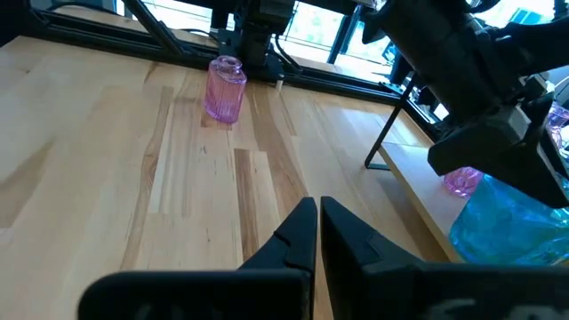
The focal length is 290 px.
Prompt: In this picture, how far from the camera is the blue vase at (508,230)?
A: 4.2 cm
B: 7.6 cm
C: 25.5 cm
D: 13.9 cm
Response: C

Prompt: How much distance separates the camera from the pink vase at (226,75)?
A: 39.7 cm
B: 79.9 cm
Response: A

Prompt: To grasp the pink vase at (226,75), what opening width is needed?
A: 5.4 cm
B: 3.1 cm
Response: A

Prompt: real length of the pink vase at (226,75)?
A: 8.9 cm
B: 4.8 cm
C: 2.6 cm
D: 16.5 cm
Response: A

